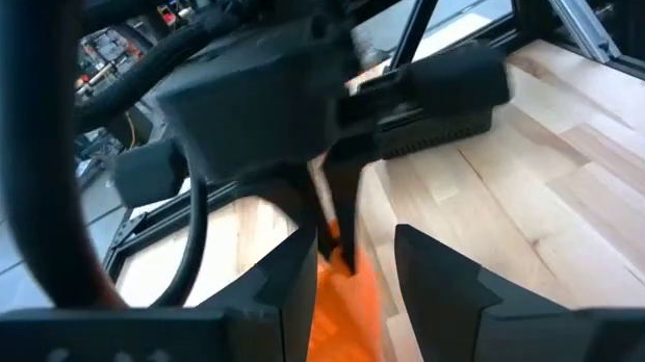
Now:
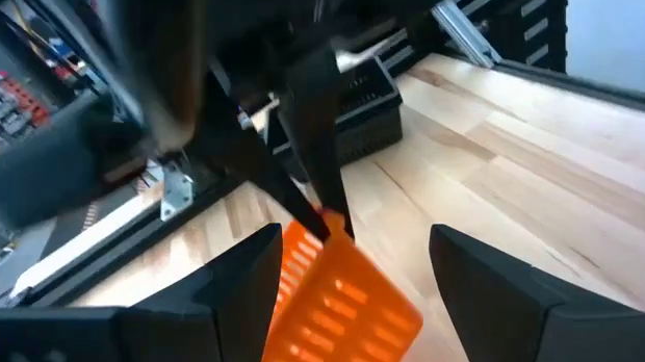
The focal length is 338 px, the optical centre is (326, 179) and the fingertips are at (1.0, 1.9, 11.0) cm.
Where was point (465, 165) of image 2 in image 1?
[553, 167]
